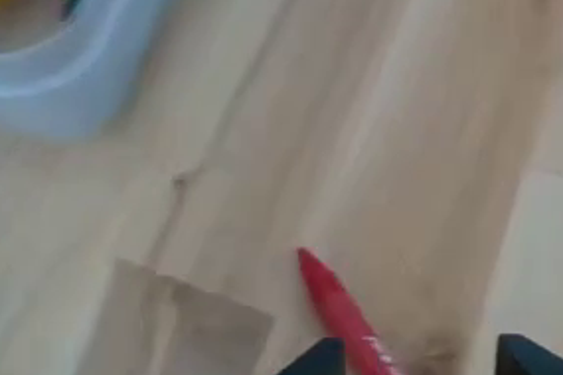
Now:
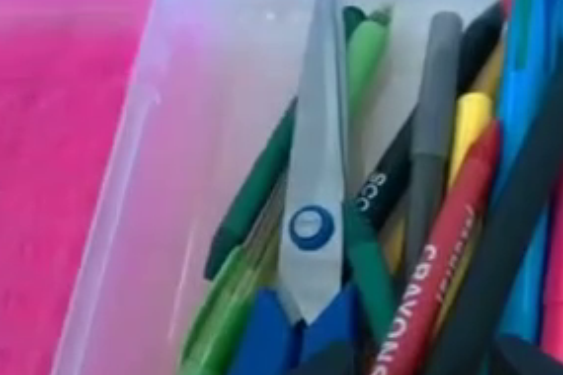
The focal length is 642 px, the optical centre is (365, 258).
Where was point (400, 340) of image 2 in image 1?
out of view
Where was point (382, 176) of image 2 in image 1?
out of view
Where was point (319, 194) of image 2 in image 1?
out of view
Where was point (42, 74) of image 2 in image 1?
out of view
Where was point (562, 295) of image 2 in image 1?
out of view
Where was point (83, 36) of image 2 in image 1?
out of view
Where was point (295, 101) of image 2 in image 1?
out of view
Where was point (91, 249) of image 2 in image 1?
out of view
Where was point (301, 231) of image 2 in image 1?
out of view
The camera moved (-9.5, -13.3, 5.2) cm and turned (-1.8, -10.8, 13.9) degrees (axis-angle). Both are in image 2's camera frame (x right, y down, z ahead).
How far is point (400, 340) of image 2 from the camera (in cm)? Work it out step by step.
In image 1: out of view, so can't triangulate
Depth ~ 12.7 cm
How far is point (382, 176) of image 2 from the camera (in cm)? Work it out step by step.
In image 1: out of view, so can't triangulate
Depth ~ 15.9 cm
